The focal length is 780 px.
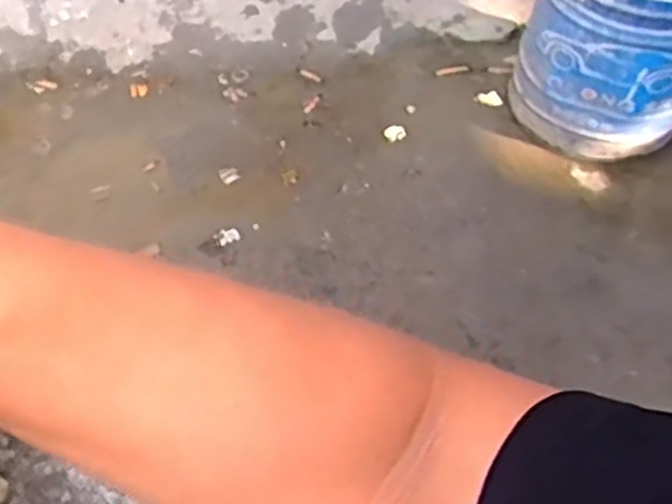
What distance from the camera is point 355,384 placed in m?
0.267

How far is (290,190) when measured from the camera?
124.4 centimetres

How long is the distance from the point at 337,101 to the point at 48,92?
1.701ft

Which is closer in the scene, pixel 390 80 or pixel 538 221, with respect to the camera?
pixel 538 221

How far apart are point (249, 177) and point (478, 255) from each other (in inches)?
14.60

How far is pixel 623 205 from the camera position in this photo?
127.3cm

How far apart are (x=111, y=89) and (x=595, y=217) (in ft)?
2.723

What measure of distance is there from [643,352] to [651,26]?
0.423 metres

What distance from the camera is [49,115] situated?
1.313m

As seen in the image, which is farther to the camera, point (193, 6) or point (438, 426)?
point (193, 6)

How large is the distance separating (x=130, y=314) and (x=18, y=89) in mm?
1267

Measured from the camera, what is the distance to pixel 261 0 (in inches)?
58.01

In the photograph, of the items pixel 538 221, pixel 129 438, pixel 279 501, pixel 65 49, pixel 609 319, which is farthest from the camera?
pixel 65 49

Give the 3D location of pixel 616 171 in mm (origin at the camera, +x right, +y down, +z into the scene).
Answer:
(436, -128, 1312)

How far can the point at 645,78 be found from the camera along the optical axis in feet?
3.798

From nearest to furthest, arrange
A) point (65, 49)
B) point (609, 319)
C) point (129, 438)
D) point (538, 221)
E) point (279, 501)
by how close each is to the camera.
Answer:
point (129, 438)
point (279, 501)
point (609, 319)
point (538, 221)
point (65, 49)

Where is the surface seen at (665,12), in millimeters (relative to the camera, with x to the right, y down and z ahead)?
(413, -305, 1056)

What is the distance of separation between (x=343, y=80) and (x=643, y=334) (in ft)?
2.062

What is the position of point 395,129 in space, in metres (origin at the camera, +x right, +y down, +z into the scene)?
(0.096, -0.204, 1.321)

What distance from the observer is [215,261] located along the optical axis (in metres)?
1.159

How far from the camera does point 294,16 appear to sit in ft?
4.774

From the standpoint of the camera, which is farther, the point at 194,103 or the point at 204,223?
the point at 194,103

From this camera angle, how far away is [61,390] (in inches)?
8.68
